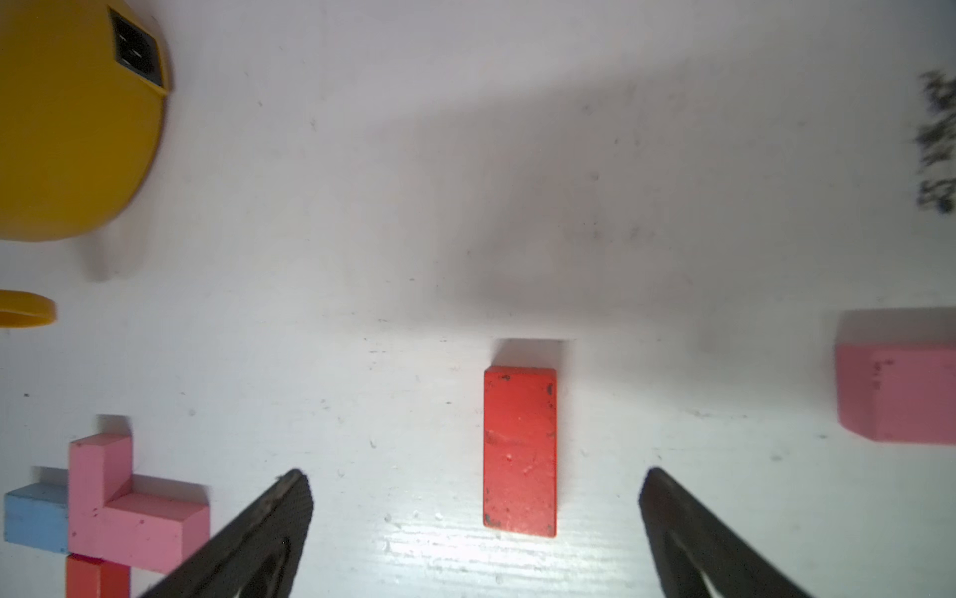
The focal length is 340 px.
hand lined up w/ the red brick at [519, 450] to within 4 cm? -> Yes.
What's the along-axis gap between the gripper tips and the red brick at [519, 450], in cm? Digits only. -> 3.3
